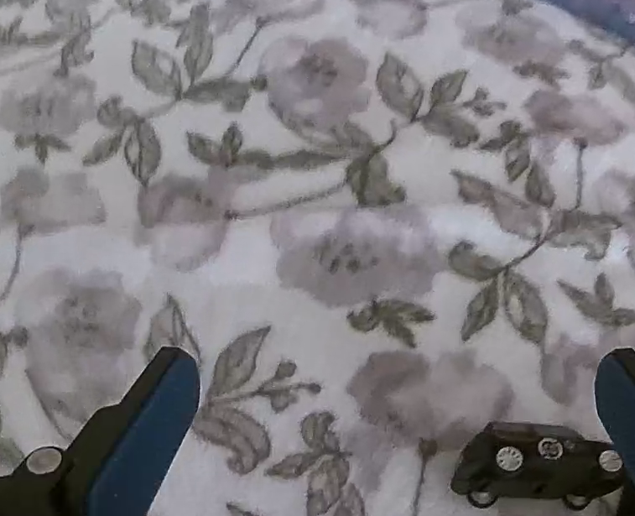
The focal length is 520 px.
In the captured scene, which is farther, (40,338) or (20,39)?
(20,39)

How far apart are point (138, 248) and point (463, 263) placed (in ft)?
0.492

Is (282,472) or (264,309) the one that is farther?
(264,309)

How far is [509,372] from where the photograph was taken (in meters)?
0.210

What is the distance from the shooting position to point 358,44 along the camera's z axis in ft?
0.954

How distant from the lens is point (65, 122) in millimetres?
262

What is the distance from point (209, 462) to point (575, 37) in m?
0.343

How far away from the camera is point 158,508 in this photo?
0.606ft

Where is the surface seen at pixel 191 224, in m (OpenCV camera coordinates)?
(-0.059, -0.015, 0.236)

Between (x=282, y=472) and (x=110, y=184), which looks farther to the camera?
(x=110, y=184)

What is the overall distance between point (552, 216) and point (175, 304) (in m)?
0.186

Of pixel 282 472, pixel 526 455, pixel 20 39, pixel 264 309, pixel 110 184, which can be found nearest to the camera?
pixel 526 455

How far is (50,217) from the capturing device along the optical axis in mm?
237

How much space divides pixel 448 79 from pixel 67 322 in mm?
242

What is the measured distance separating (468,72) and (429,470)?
8.72 inches

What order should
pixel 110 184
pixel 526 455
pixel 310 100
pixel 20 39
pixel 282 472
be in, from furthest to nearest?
pixel 20 39 → pixel 310 100 → pixel 110 184 → pixel 282 472 → pixel 526 455

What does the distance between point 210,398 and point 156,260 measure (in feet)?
0.221

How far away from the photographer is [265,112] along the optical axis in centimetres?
26.7

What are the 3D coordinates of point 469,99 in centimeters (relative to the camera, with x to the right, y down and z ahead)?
(8.5, -9.0, 27.4)

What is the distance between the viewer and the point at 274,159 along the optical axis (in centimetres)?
25.3

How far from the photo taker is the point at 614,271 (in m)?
0.228

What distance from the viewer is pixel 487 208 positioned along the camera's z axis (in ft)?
0.788

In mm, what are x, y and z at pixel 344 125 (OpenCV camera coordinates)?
(13, -69, 264)
